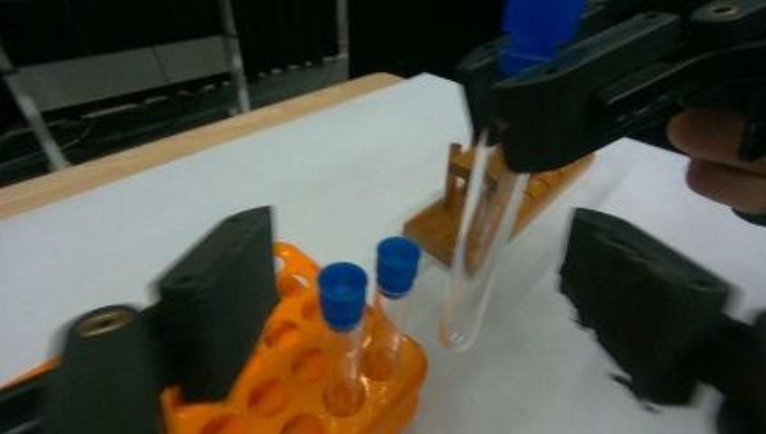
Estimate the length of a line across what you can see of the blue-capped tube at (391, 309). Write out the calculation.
Real size ≈ 1.3 cm
Edges: (374, 307), (408, 311)
Size in the image = sqrt((408 - 374)^2 + (311 - 307)^2) = 34 px
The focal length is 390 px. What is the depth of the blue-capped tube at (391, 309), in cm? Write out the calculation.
Depth = focal length * real size / size in the image = 390 * 1.3 / 34 = 14.9 cm
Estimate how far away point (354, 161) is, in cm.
41.6
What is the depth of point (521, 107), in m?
0.083
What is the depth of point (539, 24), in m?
0.083
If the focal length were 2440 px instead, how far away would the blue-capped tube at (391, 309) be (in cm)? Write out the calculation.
Depth = focal length * real size / size in the image = 2440 * 1.3 / 34 = 93.3 cm
